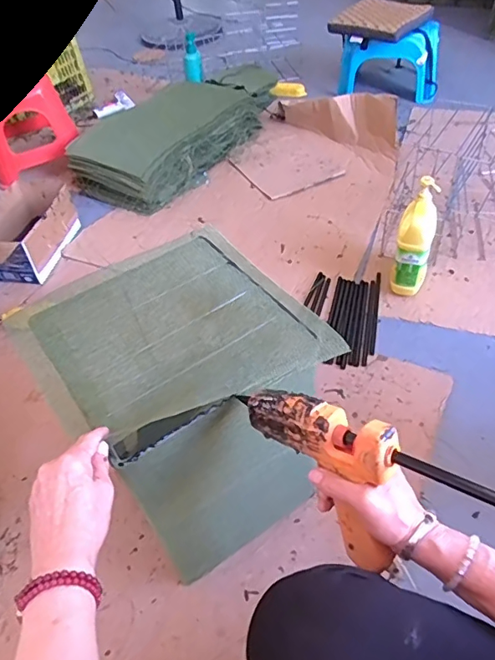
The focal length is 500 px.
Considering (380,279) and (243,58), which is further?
(243,58)

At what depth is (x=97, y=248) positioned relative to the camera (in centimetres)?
142.5

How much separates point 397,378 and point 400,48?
1302mm

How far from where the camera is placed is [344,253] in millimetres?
1318

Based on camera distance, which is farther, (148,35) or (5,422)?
(148,35)

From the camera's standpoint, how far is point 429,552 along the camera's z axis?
42.1 cm

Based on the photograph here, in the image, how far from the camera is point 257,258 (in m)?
1.33

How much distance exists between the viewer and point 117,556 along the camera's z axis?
2.811ft

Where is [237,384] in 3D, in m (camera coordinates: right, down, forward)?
(-0.010, 0.059, 0.545)

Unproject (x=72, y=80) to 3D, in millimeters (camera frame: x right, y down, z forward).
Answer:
(-705, -1005, 2025)

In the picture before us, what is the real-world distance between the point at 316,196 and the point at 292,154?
0.815 feet

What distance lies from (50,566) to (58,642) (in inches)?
2.89

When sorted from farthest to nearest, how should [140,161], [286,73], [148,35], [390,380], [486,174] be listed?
[148,35] → [286,73] → [140,161] → [486,174] → [390,380]

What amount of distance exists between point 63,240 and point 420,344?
0.99m

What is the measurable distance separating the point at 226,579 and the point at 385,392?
46.8 cm

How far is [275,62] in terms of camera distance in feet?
7.11

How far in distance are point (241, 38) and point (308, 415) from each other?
2.16 m

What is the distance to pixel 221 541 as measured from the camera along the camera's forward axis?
0.76 meters

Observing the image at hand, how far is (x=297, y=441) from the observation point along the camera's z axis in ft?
1.57

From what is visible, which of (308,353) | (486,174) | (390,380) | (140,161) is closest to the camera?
(308,353)

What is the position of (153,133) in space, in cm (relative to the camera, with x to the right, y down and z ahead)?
(-32.0, -67.1, 171.3)

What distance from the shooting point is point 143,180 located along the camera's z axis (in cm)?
144.9
